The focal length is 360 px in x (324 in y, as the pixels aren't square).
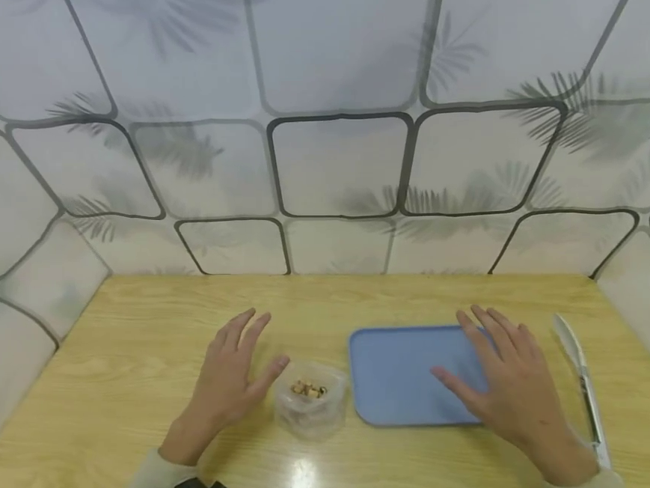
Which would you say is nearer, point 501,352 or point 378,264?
point 501,352

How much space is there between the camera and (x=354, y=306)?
66.3cm

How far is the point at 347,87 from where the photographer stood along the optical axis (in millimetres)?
433

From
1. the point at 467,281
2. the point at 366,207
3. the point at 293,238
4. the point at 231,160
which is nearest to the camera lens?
the point at 231,160

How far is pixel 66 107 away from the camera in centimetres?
45.1

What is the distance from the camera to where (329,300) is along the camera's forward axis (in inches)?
26.56

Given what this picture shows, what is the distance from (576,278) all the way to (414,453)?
0.486 m

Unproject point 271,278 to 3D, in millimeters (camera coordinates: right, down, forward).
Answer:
(-110, 79, 731)

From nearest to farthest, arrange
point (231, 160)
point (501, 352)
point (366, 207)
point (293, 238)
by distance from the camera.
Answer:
1. point (501, 352)
2. point (231, 160)
3. point (366, 207)
4. point (293, 238)

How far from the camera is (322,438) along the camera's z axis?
0.504m

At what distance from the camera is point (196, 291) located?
0.715 meters

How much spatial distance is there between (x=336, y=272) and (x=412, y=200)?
0.759 feet

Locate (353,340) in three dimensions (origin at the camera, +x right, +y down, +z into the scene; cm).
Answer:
(4.7, 18.0, 61.2)

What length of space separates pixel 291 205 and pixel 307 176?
6.8 centimetres

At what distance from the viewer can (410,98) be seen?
0.444m

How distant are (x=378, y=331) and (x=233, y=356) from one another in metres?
0.257

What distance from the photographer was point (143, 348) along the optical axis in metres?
0.596

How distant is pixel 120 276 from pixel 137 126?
0.409 metres

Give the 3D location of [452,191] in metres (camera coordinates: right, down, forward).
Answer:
(0.192, -0.089, 0.560)

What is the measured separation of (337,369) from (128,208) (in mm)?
458

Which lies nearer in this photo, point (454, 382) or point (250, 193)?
point (454, 382)

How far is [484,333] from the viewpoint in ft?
1.510

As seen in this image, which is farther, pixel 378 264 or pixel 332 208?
pixel 378 264
